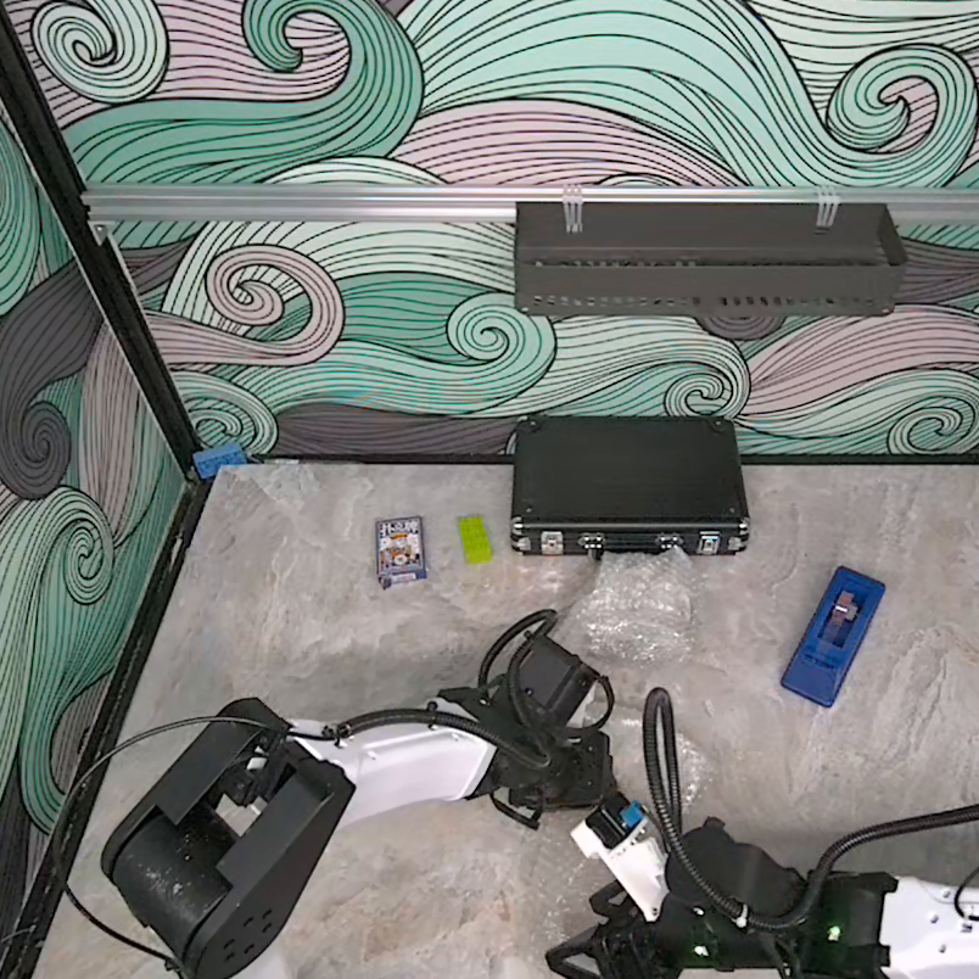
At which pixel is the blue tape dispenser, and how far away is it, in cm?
(843, 619), 99.8 cm
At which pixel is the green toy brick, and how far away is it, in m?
(476, 537), 1.139 m
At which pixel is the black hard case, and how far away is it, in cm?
(599, 485), 114.6 cm
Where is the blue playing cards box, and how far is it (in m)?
(400, 543), 1.120 m
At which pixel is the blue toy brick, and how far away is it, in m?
(208, 462), 1.246 m
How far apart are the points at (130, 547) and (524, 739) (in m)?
0.700
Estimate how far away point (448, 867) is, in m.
0.879
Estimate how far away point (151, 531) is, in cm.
117.5
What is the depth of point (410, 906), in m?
0.854
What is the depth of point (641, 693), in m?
1.012
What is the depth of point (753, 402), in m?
1.219
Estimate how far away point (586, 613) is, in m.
0.973
